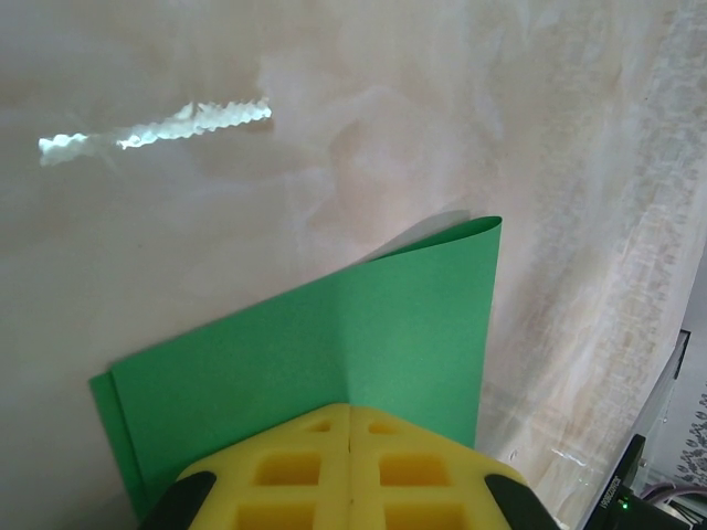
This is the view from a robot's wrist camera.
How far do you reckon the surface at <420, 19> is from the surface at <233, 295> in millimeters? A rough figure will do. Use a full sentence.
A straight line from the surface at <420, 19> to the surface at <233, 295> would be 60 mm long.
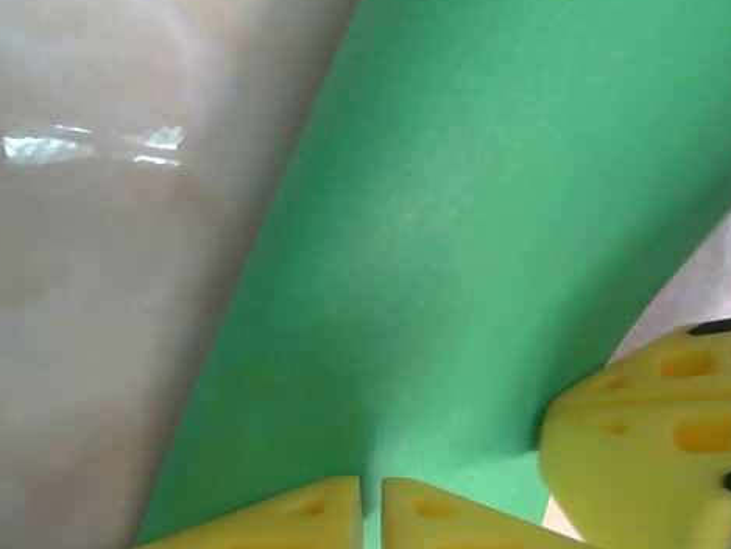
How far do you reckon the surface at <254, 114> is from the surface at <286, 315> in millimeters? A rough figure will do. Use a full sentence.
A straight line from the surface at <254, 114> to the surface at <286, 315> would be 24 mm long.
